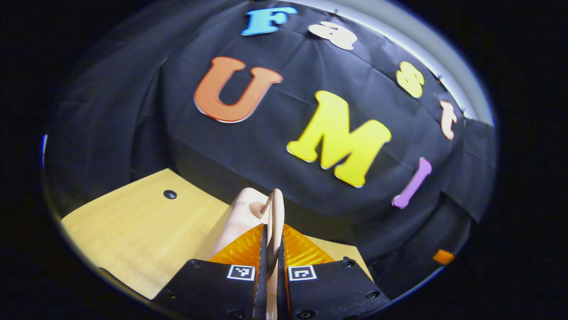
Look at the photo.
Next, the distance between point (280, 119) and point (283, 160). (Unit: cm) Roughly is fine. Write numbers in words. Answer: fourteen centimetres
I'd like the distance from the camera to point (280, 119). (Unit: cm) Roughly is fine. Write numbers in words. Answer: forty-five centimetres
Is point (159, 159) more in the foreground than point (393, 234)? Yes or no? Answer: yes
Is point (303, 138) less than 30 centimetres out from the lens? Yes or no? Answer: no
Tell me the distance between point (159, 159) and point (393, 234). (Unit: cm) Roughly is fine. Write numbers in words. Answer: one hundred twenty-one centimetres
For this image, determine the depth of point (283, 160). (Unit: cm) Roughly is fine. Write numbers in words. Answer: forty-eight centimetres
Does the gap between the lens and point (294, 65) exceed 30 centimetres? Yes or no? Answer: yes
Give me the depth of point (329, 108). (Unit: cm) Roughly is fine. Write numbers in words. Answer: forty-five centimetres
